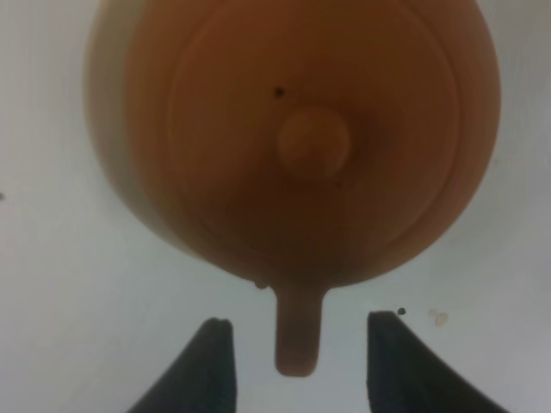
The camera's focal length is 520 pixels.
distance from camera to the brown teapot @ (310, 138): 13.8 cm
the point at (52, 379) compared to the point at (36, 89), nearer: the point at (36, 89)
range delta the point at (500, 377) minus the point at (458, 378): 10.8 cm
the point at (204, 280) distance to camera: 17.8 cm
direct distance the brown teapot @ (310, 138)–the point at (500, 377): 12.3 cm
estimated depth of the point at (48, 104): 16.1 cm
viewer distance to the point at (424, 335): 18.7 cm
